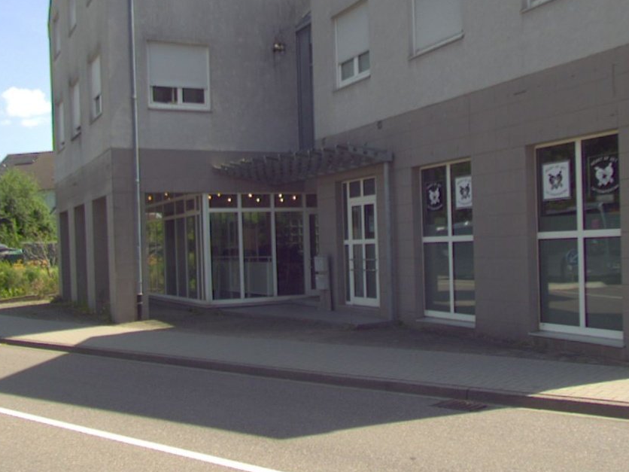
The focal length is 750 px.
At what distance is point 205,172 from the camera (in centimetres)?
1690

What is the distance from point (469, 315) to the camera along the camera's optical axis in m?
12.0

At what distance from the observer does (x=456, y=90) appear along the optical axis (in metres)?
11.8

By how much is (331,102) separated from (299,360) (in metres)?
6.67

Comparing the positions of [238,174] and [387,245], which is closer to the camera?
[387,245]

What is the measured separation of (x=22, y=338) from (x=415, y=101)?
9.08 m

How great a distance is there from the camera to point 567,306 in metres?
10.3

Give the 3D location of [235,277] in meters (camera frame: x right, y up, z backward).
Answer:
(-2.15, -1.07, -20.01)

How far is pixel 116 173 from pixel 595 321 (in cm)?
1032

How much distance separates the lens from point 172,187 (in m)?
16.5

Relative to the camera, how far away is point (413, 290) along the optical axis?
13049 millimetres

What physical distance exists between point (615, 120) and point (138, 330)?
9.95 metres

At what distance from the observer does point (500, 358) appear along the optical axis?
9.78 meters

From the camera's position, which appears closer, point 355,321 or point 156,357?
point 156,357

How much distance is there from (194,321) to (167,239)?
4380 millimetres

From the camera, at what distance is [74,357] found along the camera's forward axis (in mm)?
12670

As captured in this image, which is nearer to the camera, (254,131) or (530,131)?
(530,131)

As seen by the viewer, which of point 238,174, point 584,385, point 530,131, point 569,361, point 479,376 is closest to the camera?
point 584,385

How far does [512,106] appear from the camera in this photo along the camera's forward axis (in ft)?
35.1

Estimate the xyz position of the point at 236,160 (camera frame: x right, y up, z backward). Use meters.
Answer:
(-1.81, 1.68, -17.28)

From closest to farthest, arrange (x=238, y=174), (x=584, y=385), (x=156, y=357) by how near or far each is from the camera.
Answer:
(x=584, y=385) < (x=156, y=357) < (x=238, y=174)

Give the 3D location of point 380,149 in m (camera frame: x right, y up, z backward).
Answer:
(1.18, 1.53, -13.83)

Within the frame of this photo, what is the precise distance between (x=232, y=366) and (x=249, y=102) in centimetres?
873
